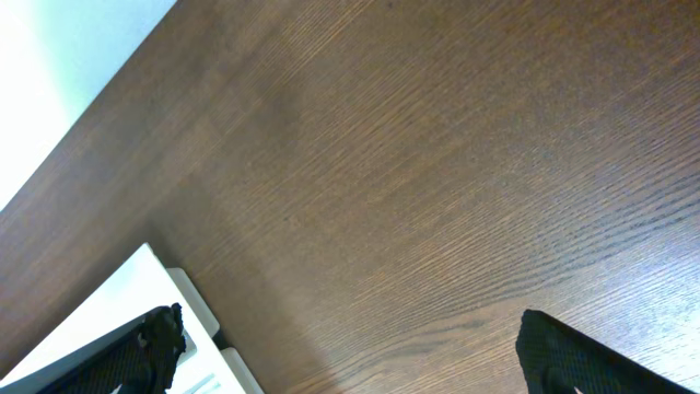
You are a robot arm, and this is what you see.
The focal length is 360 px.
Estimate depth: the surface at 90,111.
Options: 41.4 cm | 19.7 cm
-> 41.4 cm
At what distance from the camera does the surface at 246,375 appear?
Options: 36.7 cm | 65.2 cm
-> 36.7 cm
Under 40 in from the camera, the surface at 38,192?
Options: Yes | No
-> Yes
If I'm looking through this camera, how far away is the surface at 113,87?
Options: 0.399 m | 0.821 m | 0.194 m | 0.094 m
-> 0.399 m
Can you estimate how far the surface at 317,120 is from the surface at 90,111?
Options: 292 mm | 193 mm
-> 292 mm
